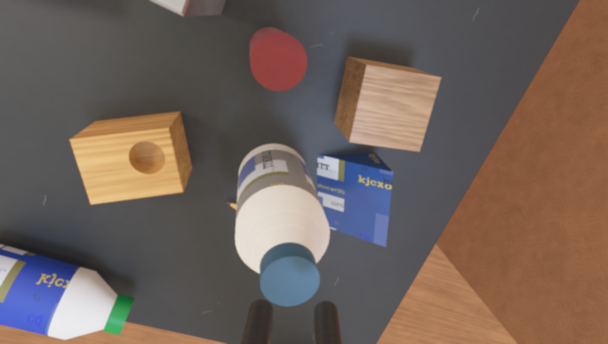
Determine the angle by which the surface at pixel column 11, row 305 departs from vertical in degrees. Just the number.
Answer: 74
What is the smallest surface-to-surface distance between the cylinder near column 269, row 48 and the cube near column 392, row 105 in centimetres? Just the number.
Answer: 4
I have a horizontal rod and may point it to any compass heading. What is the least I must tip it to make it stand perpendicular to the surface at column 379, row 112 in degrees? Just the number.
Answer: 90
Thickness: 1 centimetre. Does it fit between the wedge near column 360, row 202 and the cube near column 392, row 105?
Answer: yes
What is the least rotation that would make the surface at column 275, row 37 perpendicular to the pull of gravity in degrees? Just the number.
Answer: 0
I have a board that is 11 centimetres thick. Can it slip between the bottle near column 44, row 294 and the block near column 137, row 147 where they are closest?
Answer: no
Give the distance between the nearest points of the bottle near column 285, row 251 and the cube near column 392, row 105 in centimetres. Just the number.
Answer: 4
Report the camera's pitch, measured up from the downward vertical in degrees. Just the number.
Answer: 23
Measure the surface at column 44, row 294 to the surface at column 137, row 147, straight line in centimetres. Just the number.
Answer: 13
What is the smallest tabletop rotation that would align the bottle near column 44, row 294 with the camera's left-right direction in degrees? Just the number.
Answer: 26
